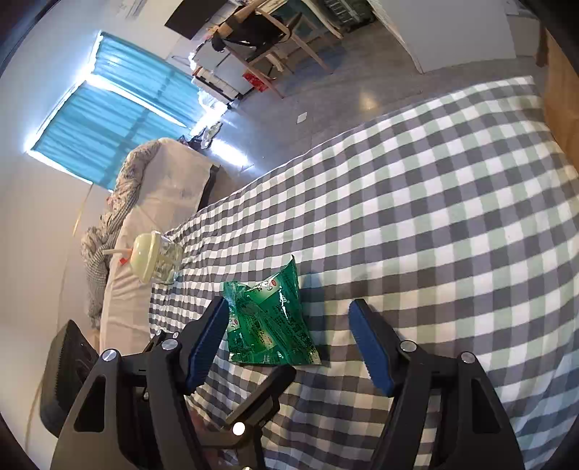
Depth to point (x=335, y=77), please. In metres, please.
Maybe 1.096m.

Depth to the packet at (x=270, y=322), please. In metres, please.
Maybe 0.136m.

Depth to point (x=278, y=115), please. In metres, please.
Maybe 1.385m.

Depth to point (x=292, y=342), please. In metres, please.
Maybe 0.129m.

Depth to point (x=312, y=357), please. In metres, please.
Maybe 0.122m.

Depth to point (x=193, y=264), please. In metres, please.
Maybe 0.284m.

